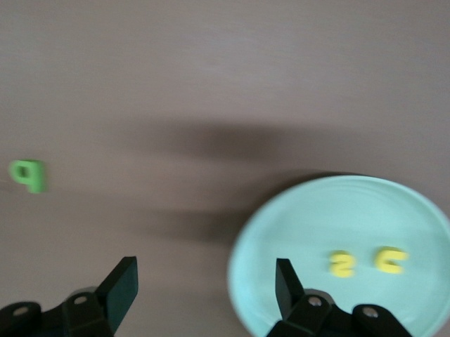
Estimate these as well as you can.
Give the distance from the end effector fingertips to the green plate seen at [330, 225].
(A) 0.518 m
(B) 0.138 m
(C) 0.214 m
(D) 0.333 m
(B)
